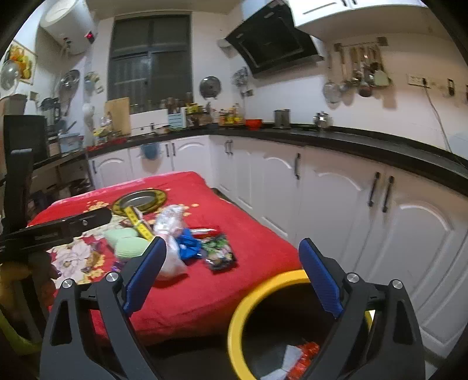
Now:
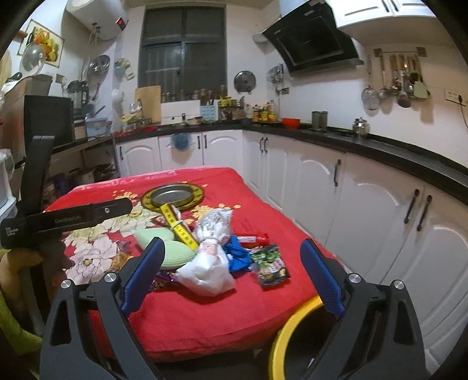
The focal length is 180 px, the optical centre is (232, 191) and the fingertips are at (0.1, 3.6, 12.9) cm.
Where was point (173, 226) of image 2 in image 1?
[136, 225]
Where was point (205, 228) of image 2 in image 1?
[159, 223]
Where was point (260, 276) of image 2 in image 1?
[209, 262]
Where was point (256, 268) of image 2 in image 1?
[205, 254]
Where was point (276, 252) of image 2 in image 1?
[224, 240]
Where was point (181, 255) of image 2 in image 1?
[141, 248]
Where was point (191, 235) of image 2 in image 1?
[151, 232]
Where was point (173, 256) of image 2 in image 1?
[134, 248]
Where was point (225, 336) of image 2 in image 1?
[180, 315]
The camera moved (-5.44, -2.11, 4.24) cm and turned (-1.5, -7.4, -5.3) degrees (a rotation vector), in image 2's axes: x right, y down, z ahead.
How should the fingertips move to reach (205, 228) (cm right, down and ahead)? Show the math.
Match in image 1: (159, 223)
Lens distortion: too large to triangulate
Estimated depth ≈ 28.5 cm
Right of the camera ≈ -4.4 cm
Down from the camera ≈ 6.0 cm
From the fingertips = (right, down, depth) − fingertips = (-4.4, 6.0, 28.5) − (0.1, 3.6, 12.9) = (-4.5, 2.4, 15.6) cm
Between the fingers? no
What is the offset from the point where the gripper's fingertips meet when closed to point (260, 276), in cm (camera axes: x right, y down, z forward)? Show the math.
Match in image 1: (209, 262)
Lens distortion: too large to triangulate
Estimated depth ≈ 25.1 cm
Right of the camera ≈ 4.2 cm
Down from the camera ≈ 13.0 cm
From the fingertips = (right, down, depth) − fingertips = (4.2, 13.0, 25.1) − (0.1, 3.6, 12.9) = (4.1, 9.4, 12.2) cm
Between the fingers? no
